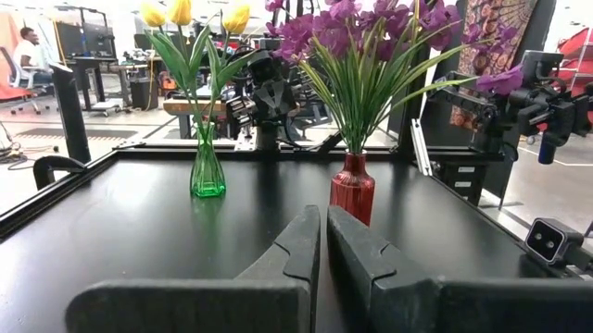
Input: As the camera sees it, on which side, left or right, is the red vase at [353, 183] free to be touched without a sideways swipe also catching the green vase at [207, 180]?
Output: Right
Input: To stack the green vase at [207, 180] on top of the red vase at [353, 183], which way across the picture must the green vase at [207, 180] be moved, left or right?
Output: Right
